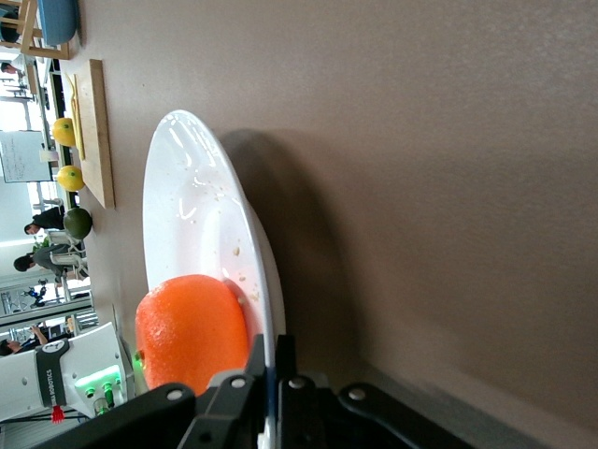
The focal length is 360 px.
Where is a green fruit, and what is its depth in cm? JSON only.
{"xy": [78, 219], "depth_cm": 94.8}
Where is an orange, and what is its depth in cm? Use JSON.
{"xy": [190, 323], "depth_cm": 18.0}
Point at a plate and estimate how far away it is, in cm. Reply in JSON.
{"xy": [202, 228], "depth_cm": 25.1}
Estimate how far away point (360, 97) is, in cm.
13.2
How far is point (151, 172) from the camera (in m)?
0.251
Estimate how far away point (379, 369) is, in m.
0.141
